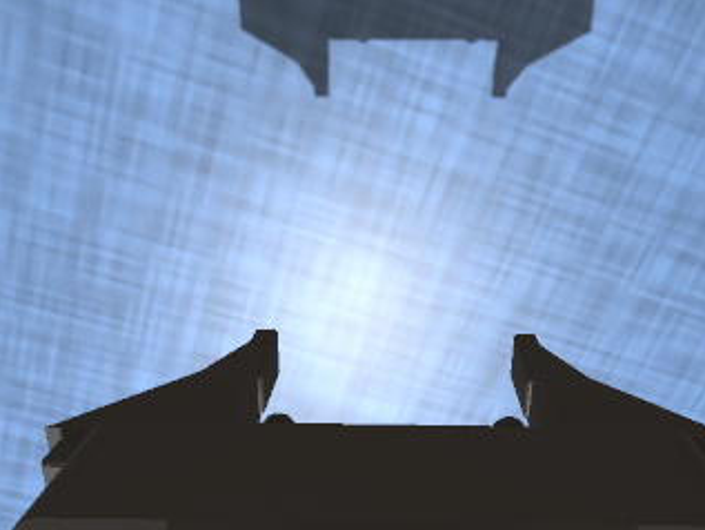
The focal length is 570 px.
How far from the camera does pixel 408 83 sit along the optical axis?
202 mm

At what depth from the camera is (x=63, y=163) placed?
0.726ft

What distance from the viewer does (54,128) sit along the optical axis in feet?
0.71

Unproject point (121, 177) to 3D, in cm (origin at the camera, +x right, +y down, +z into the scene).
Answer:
(-8.6, -3.3, 22.2)

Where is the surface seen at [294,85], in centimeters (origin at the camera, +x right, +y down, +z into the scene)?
(-2.0, -6.5, 20.5)

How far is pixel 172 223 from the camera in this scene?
22.8 cm

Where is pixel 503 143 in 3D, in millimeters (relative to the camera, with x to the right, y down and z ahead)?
(58, -46, 208)

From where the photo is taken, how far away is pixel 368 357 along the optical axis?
0.25 metres

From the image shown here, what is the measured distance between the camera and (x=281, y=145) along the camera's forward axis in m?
0.21

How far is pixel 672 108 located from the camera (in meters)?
0.20

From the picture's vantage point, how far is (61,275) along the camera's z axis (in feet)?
0.79

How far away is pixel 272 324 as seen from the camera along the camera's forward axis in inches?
9.57
